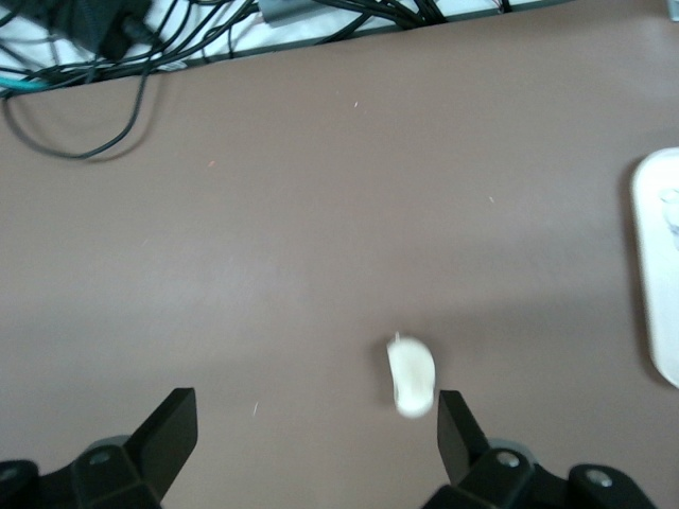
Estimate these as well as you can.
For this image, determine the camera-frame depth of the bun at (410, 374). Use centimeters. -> roughly 36 cm
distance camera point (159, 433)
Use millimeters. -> roughly 120 mm
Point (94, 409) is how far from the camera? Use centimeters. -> roughly 41 cm
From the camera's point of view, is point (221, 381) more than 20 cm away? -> yes
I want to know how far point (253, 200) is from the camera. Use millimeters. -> roughly 406 mm
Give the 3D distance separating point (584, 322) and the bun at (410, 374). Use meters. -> roughly 0.18 m
